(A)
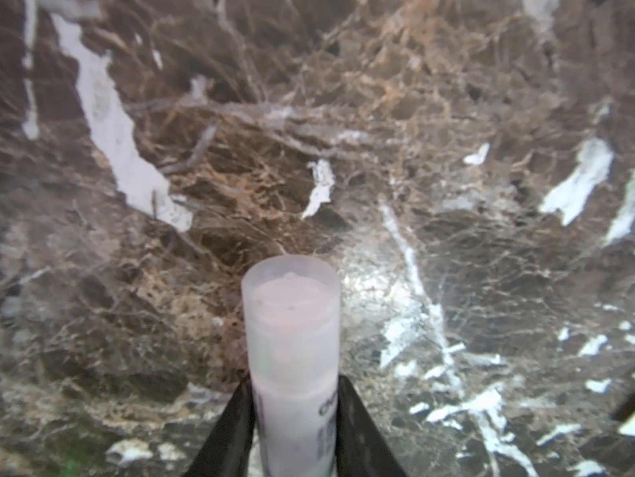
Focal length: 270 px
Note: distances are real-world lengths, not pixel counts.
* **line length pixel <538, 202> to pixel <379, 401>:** 0.085 metres.
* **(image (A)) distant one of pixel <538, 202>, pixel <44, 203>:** Pixel <538, 202>.
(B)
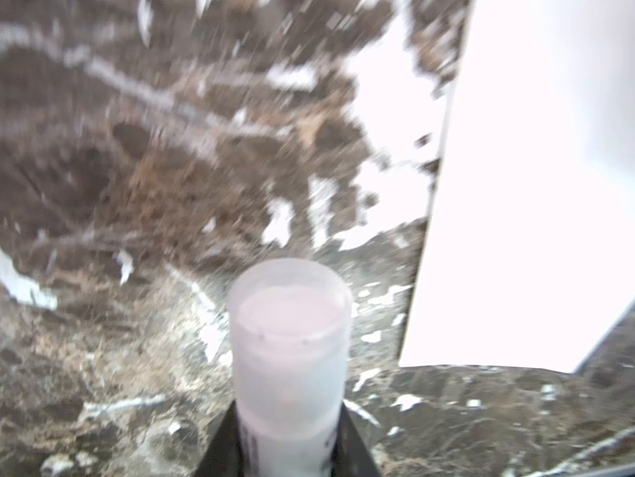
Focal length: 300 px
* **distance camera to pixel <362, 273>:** 0.178 metres.
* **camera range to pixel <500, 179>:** 0.191 metres.
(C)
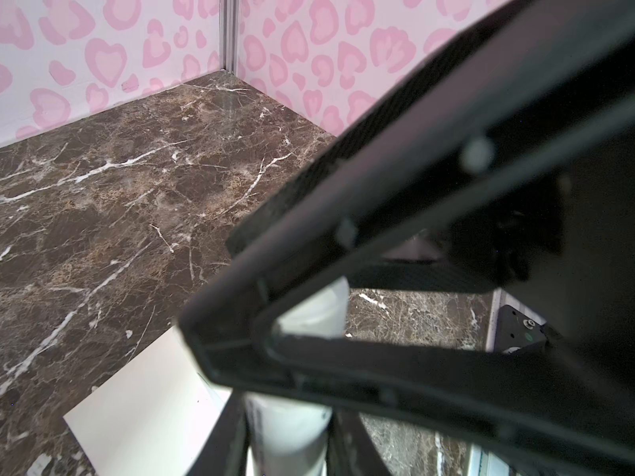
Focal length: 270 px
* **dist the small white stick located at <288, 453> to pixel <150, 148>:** 0.486 metres.
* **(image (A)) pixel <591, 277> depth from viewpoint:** 0.103 metres.
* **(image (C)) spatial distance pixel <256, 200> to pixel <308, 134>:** 0.224 metres.
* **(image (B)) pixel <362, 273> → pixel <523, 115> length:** 0.126 metres.
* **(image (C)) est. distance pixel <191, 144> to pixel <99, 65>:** 0.208 metres.
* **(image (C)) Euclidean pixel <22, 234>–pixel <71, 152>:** 0.147 metres.
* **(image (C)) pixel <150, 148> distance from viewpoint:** 0.418 metres.
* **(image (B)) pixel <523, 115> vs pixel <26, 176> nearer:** Pixel <26, 176>.
